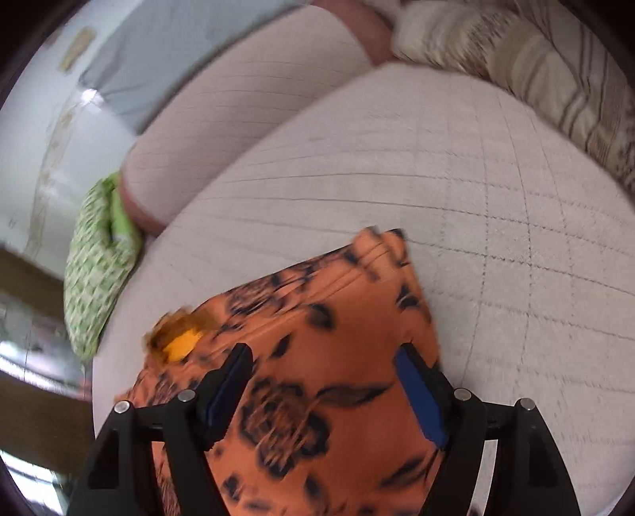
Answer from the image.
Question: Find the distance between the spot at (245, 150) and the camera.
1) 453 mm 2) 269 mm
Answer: 1)

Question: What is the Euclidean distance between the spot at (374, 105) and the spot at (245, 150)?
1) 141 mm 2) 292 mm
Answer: 2)

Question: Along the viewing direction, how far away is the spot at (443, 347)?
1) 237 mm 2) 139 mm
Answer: 2)

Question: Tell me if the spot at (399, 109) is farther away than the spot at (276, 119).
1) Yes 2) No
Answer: 2)

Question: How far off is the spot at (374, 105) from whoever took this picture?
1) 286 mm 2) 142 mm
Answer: 1)

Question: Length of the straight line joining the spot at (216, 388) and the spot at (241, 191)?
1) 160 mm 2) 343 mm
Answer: 2)

